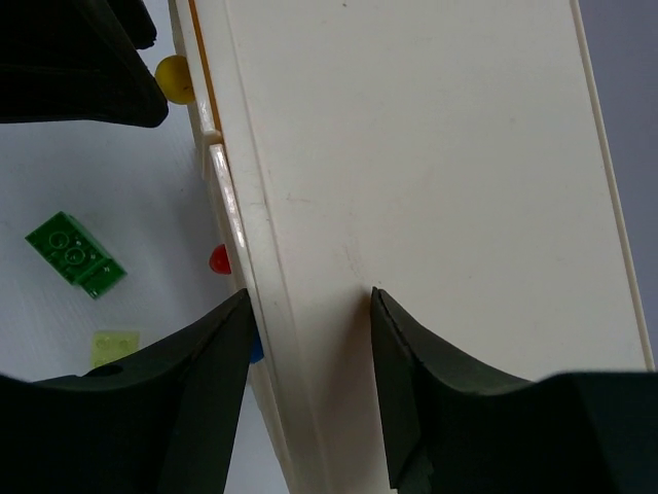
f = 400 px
Is the separation between the spot at pixel (506, 469) and the camera under 86 mm?
A) Yes B) No
=> A) Yes
Could you estimate how far the spot at pixel (113, 400) is from the camera?
A) 90 mm B) 157 mm C) 275 mm D) 51 mm
=> D) 51 mm
How far into the scene is the spot at pixel (371, 283), counting from the camera?
A) 145 mm B) 307 mm
=> A) 145 mm
Tell me the distance from the viewpoint to the spot at pixel (277, 353).
A) 290 mm B) 134 mm
=> B) 134 mm
